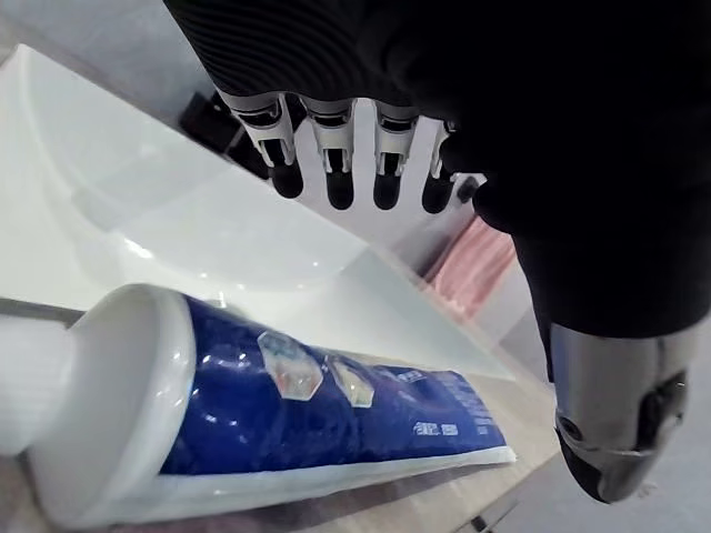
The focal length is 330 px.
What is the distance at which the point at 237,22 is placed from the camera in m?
0.061

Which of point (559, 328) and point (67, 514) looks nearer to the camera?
point (67, 514)

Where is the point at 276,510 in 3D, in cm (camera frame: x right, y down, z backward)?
(-1.8, 4.7, -6.8)

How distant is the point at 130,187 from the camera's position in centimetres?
30.8

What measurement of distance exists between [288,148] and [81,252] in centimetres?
24.0

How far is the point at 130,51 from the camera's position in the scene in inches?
13.74

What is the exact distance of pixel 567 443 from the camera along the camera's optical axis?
8.9 cm

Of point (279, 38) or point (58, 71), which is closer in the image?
point (279, 38)

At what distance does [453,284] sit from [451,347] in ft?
1.655

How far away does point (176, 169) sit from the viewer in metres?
0.330

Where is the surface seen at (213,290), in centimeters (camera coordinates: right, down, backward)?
(-17.2, 1.5, -38.2)

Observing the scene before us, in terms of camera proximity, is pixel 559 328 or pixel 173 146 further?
pixel 173 146

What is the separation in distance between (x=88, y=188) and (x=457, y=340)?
41.2 cm

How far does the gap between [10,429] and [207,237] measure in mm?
355

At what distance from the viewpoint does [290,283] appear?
1.514ft

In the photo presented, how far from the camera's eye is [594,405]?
6.7 cm

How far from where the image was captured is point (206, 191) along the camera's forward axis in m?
0.355
